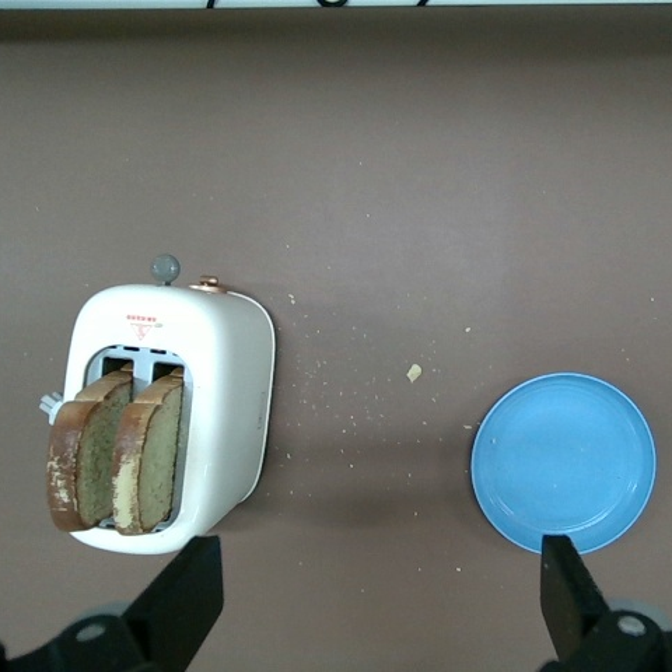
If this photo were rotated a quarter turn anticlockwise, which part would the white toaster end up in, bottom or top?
Bottom

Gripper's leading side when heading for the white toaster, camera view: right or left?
Left

